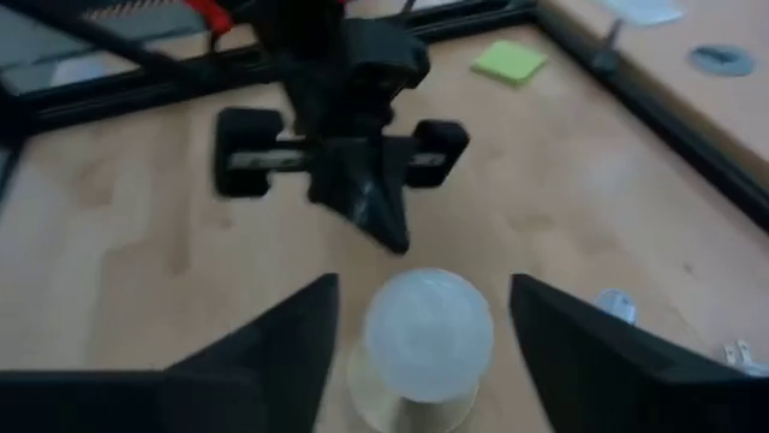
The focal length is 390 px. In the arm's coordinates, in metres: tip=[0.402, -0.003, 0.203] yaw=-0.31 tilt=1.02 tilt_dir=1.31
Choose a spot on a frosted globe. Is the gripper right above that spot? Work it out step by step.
Frosted globe: at (428, 337)
Where the gripper would land: (427, 369)
Offset right in the image: about 0.001 m
Offset up in the image: about 0.012 m
Image right, in the arm's axes = (cos(yaw), sin(yaw)) = (cos(-0.31), sin(-0.31)) = (0.952, -0.305)
Image up, in the arm's axes = (-sin(yaw), cos(yaw)) = (0.305, 0.952)
Move = offset right * image right + offset up * image up = 0.001 * (0.952, -0.305) + 0.012 * (0.305, 0.952) = (0.005, 0.011) m
Goal = tip + move = (0.402, -0.003) + (0.005, 0.011) = (0.407, 0.008) m
Distance to move = sqrt(0.005^2 + 0.011^2) = 0.012 m
Lined up (within 0.02 m)? 0.012 < 0.02, so yes
